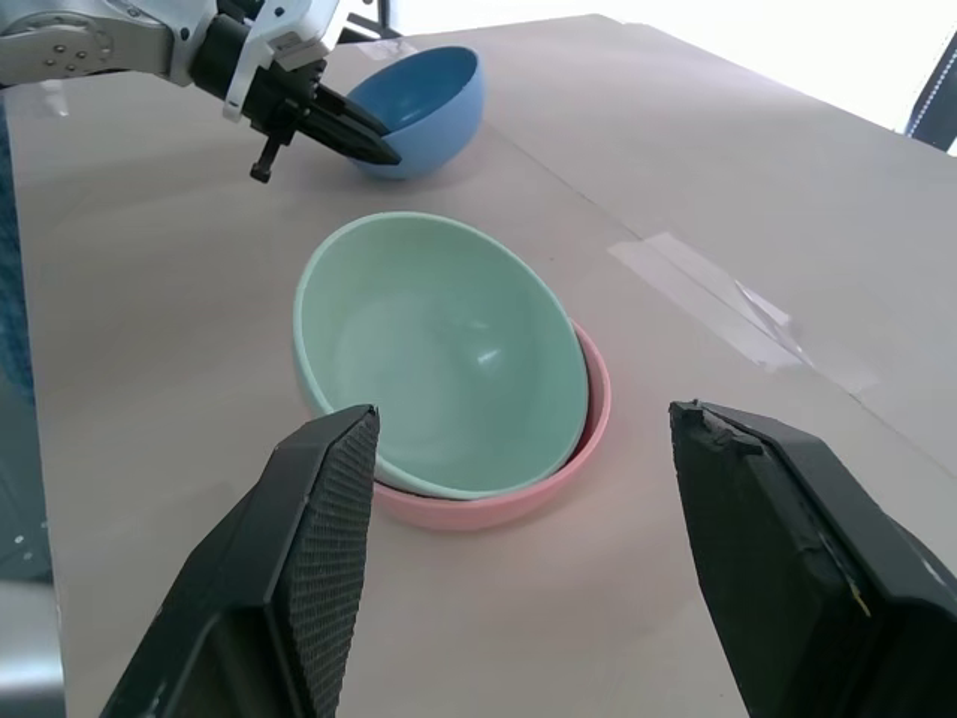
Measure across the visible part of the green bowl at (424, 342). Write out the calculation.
Real span ≈ 13.4 cm
Edge pixels: (326, 239), (549, 473)
Span in pixels = sqrt((549 - 326)^2 + (473 - 239)^2) = 323 px
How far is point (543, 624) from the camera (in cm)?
23.7
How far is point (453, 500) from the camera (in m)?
0.221
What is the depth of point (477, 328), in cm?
29.0
